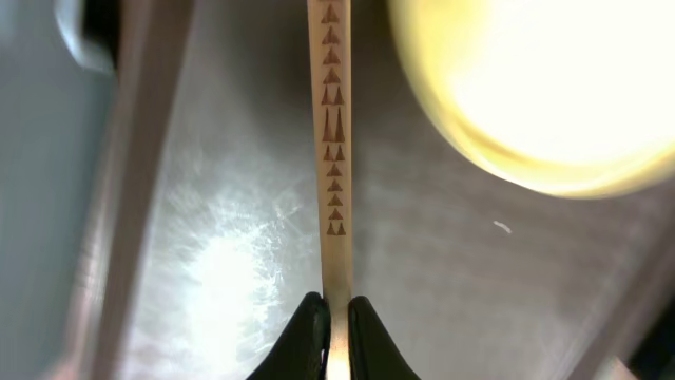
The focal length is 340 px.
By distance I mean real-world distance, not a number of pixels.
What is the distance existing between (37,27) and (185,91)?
0.051 m

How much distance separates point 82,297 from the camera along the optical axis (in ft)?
0.513

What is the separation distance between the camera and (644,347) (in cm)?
20.9

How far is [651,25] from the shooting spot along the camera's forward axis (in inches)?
6.29

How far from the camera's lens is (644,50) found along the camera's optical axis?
0.163m

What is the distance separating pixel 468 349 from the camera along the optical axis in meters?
0.210

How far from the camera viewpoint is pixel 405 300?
0.621 feet

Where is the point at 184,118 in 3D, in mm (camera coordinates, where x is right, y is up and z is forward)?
(-64, 29, 140)

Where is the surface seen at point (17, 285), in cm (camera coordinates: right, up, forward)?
(-14.1, -4.2, 14.9)

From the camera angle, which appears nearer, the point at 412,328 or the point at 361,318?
the point at 361,318

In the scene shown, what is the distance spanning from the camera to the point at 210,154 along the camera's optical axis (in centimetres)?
14.7

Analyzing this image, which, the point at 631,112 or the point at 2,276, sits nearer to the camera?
the point at 2,276

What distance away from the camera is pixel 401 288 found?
7.33 inches

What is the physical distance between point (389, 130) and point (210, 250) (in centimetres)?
10.1

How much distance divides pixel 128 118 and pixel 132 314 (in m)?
0.094

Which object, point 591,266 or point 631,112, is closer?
point 631,112

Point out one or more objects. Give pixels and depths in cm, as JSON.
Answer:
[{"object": "chopstick", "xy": [332, 126], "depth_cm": 7.4}]

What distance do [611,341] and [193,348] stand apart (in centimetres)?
25.5
